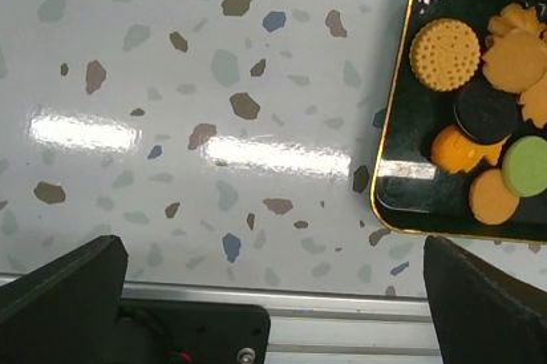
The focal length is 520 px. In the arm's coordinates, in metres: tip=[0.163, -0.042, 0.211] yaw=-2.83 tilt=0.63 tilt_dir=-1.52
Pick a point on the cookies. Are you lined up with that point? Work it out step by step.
Cookies: pixel (531, 115)
Spot straight below the gripper: (225, 127)
Offset right in the image ~ 0.215 m
Offset up in the image ~ 0.005 m
Image right, in the arm's axes = (cos(yaw), sin(yaw)) = (cos(-2.83), sin(-2.83)) = (-0.952, -0.307)
Image up, in the arm's axes = (-sin(yaw), cos(yaw)) = (0.307, -0.952)
Move = offset right * image right + offset up * image up = 0.215 * (-0.952, -0.307) + 0.005 * (0.307, -0.952) = (-0.203, -0.071) m
Target = tip + move = (0.163, -0.042) + (-0.203, -0.071) = (-0.040, -0.113) m
Distance to move = sqrt((-0.203)**2 + (-0.071)**2) = 0.215 m
Lined up (within 0.02 m)? 0.215 >= 0.02, so no
